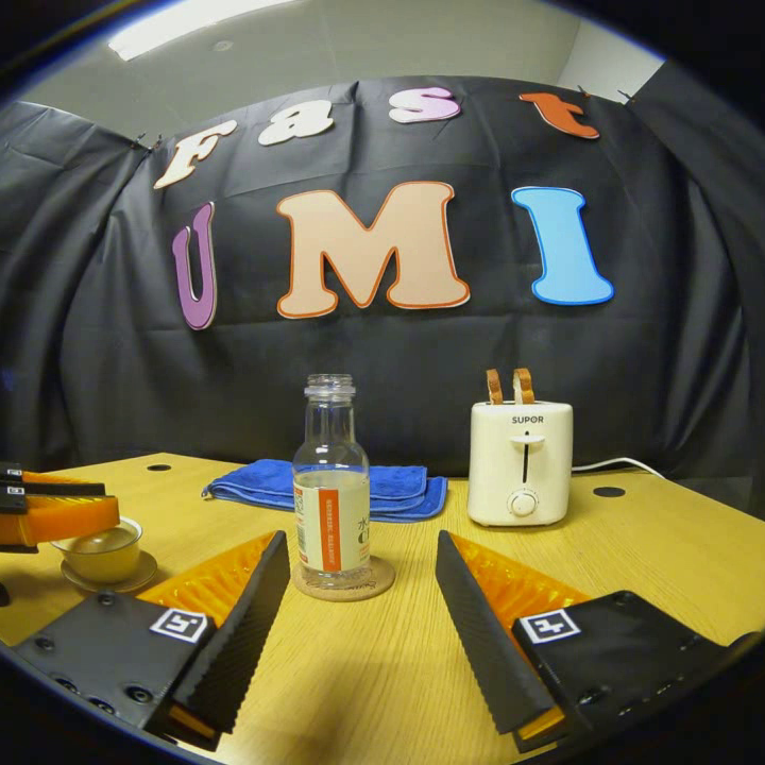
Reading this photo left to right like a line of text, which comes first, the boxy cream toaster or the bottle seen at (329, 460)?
the bottle
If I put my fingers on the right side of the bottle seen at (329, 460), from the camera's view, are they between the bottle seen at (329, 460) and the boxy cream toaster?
yes
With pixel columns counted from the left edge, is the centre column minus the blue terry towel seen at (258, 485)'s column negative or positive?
positive
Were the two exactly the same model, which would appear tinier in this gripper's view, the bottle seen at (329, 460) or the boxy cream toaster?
the boxy cream toaster
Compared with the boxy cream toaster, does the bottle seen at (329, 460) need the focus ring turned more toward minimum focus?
yes
